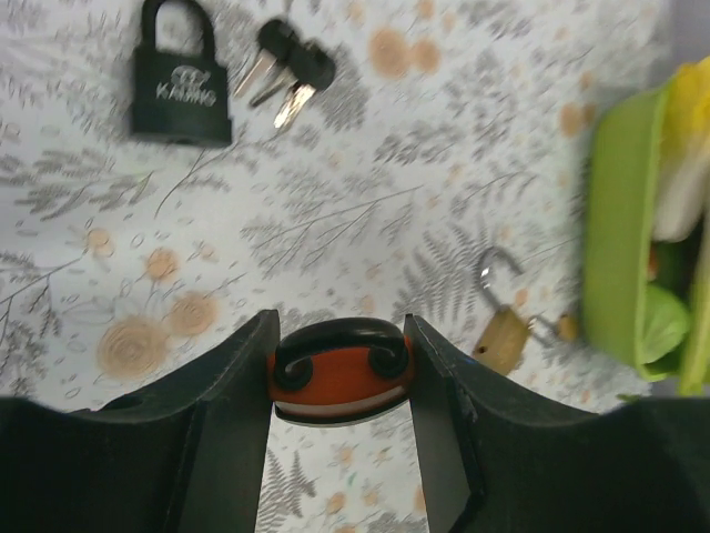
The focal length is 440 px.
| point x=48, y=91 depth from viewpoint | 23.1 cm |
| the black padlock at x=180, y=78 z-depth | 24.2 cm |
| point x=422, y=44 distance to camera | 36.5 cm |
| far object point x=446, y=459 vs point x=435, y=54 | Point x=435, y=54 |
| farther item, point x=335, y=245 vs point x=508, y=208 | Point x=508, y=208 |
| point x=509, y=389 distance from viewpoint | 8.4 cm |
